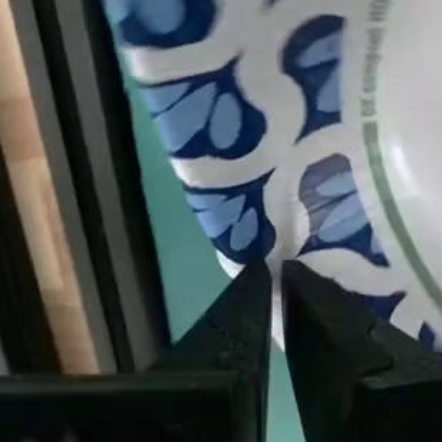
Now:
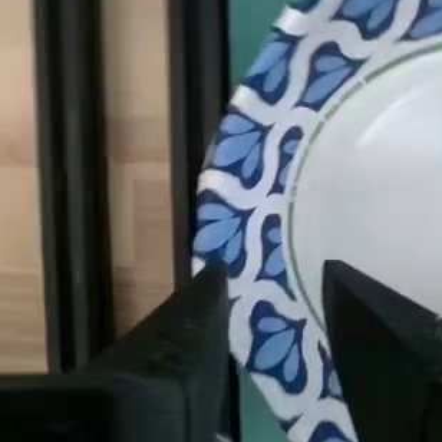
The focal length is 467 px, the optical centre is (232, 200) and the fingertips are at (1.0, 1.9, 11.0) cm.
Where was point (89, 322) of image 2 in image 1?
[4, 346]
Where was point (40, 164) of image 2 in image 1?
out of view
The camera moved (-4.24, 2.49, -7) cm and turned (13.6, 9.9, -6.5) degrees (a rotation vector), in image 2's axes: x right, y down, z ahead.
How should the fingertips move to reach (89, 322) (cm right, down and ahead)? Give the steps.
In image 1: (4, 346)
Lens distortion: small
With the camera's turn undone = (4, 346) rotated by (-13.6, -9.9, 6.5) degrees = (-168, 468)
Parallax in x = -168 − 89 = -257 px
Pixels from centre = -168 − 232 = -400 px
Depth = (focal length × move right − pixels from centre × move ahead) / parallax = (467 × (-4.24) − (-400) × (-7)) / (-257) = (-1980.08 − 2800) / (-257) = -4780.08 / (-257) = 18.6 cm
Right of the camera = (x − centre x) × depth / focal length = (89 − 232) × 18.6 / 467 = -5.7 cm
Down from the camera = (y − centre y) × depth / focal length = (322 − 200) × 18.6 / 467 = 4.9 cm
Offset = (right, down, depth) − fingertips = (-5.7, 4.9, 18.6) − (1.0, 1.9, 11.0) = (-6.7, 3.0, 7.6) cm
Is that point where the fingertips would close? no
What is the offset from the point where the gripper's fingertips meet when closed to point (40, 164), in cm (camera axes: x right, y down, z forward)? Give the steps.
In image 1: out of view, so can't triangulate
Estimated depth ≈ 19.4 cm
Right of the camera = (x − centre x) × depth / focal length = (40 − 232) × 19.4 / 467 = -8.0 cm
Down from the camera = (y − centre y) × depth / focal length = (164 − 200) × 19.4 / 467 = -1.5 cm
Offset = (right, down, depth) − fingertips = (-8.0, -1.5, 19.4) − (1.0, 1.9, 11.0) = (-9.0, -3.4, 8.4) cm
Is that point where the fingertips would close? no
